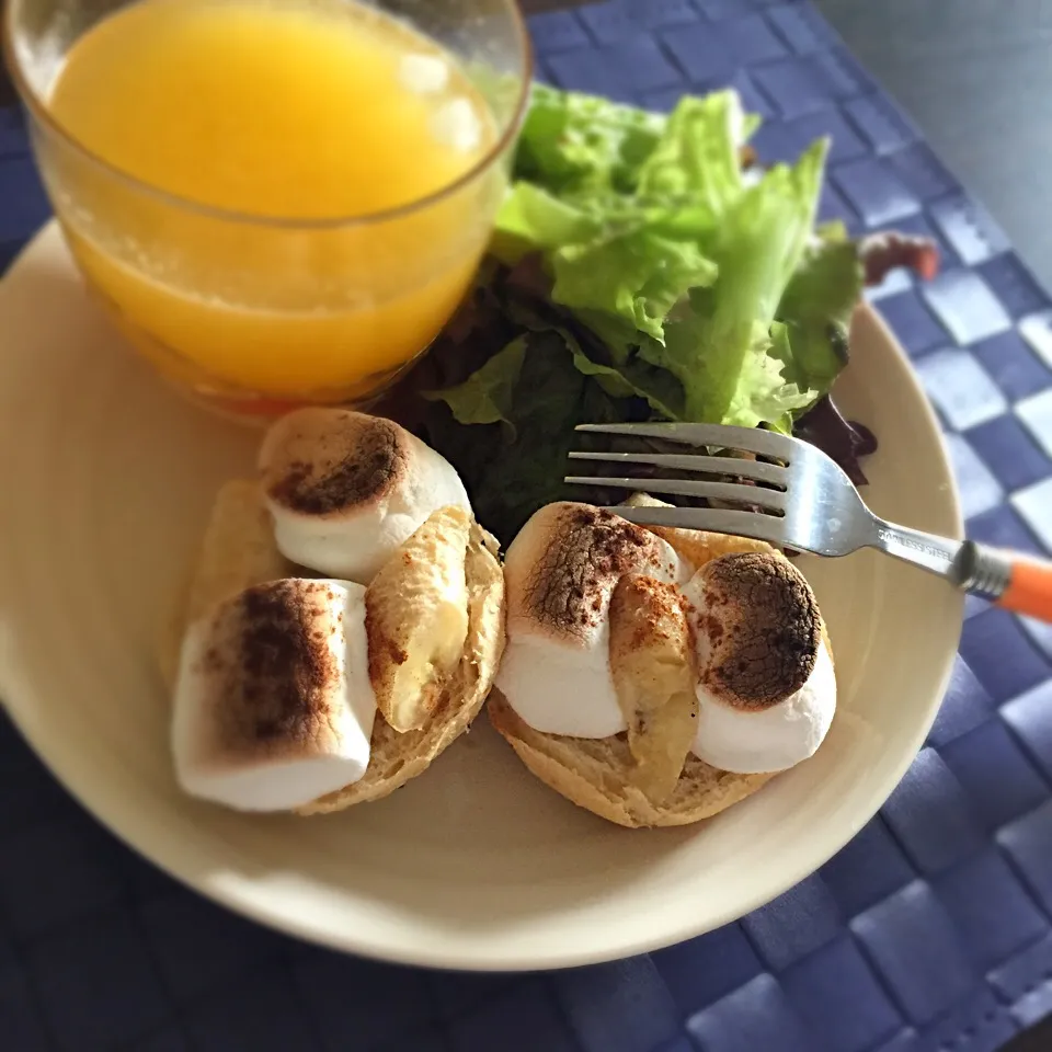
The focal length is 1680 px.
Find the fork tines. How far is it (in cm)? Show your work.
Pixel: (723, 468)
Endpoints: (572, 453), (787, 475)
Apparent size = √((787 - 572)² + (475 - 453)²) = 216 px
Physical size ≈ 4.2 cm
Distance from the camera = focal length × physical size / apparent size = 1680 × 4.2 / 216 = 32.7 cm
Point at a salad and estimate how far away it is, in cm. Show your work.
Pixel: (645, 299)
Endpoints: (404, 418), (922, 242)
Apparent size = √((922 - 404)² + (418 - 242)²) = 547 px
Physical size ≈ 11.6 cm
Distance from the camera = focal length × physical size / apparent size = 1680 × 11.6 / 547 = 35.6 cm
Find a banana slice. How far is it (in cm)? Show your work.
Pixel: (654, 679)
Endpoints: (643, 576), (663, 800)
Apparent size = √((663 - 643)² + (800 - 576)²) = 225 px
Physical size ≈ 4.0 cm
Distance from the camera = focal length × physical size / apparent size = 1680 × 4.0 / 225 = 29.9 cm
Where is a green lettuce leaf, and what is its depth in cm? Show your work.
Pixel: (743, 298)
Endpoints: (701, 419), (820, 140)
Apparent size = √((820 - 701)² + (419 - 140)²) = 303 px
Physical size ≈ 6.4 cm
Distance from the camera = focal length × physical size / apparent size = 1680 × 6.4 / 303 = 35.5 cm
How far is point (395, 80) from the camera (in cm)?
32.6
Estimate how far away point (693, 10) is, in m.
0.460
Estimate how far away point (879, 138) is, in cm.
45.0
